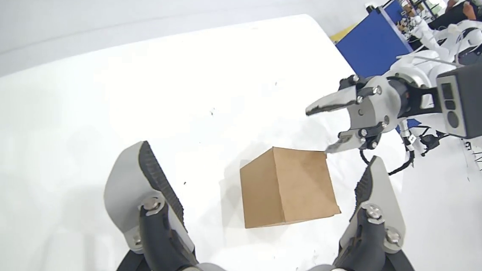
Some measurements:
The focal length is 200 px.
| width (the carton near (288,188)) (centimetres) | 8.3 |
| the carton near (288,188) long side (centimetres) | 11.7 |
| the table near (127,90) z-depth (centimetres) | 23.9 |
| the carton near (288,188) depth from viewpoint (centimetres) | 22.1 |
